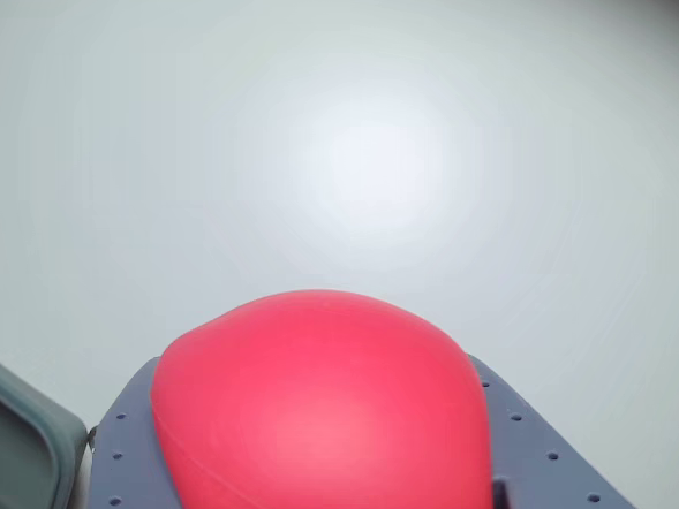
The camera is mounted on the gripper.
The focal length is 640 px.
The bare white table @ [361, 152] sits 32 centimeters from the camera.
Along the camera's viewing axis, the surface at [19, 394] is 27 centimeters out.
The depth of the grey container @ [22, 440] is 29 centimeters.
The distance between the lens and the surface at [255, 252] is 32 centimeters.
